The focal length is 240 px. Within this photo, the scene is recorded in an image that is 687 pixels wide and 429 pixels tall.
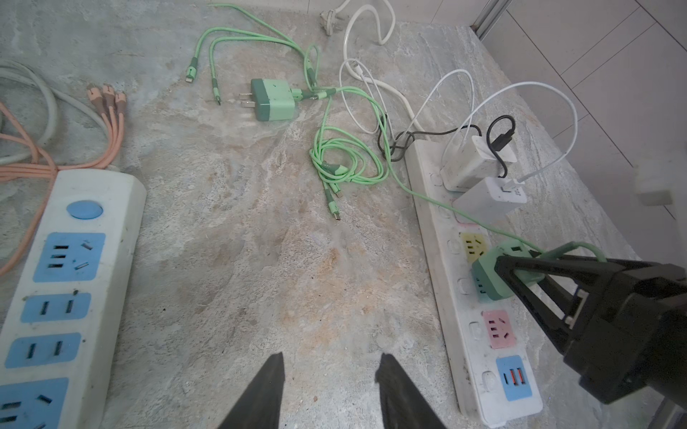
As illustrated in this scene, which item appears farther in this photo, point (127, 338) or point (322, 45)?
point (322, 45)

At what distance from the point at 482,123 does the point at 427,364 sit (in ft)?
1.35

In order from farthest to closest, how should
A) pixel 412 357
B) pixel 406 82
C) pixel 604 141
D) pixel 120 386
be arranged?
pixel 604 141 → pixel 406 82 → pixel 412 357 → pixel 120 386

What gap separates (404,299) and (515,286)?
10.2 centimetres

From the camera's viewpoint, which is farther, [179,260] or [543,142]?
[543,142]

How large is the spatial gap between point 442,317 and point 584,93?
1.865 feet

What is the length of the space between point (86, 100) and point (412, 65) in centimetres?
47.5

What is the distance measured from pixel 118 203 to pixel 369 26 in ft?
1.61

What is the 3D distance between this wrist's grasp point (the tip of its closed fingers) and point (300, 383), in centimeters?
14.1

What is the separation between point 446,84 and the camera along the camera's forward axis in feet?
1.50

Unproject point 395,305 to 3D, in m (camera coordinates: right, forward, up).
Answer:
(0.069, 0.263, -0.080)

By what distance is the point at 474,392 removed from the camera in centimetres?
22.6

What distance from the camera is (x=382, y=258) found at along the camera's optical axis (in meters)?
0.28

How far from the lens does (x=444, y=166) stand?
0.31 metres

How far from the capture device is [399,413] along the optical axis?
68mm

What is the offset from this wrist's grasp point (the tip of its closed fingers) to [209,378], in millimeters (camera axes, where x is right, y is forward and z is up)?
(-97, 99, -62)

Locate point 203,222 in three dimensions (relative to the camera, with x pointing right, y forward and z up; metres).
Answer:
(-0.126, 0.236, 0.004)

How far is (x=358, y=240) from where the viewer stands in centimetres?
27.9

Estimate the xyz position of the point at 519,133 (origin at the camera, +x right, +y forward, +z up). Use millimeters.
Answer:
(364, 468, 171)

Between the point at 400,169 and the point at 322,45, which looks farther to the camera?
the point at 322,45

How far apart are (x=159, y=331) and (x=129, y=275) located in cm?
4.9

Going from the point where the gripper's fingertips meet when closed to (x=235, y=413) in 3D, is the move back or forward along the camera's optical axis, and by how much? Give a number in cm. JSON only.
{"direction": "back", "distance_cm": 3.0}

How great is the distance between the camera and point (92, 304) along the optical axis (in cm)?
16.6

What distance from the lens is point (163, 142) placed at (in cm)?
25.4

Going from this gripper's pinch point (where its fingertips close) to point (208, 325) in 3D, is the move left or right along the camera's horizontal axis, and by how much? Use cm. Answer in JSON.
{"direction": "left", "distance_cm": 10.5}

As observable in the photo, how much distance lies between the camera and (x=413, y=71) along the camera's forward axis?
442mm

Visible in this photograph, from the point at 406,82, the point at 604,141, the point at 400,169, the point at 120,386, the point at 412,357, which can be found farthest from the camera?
the point at 604,141
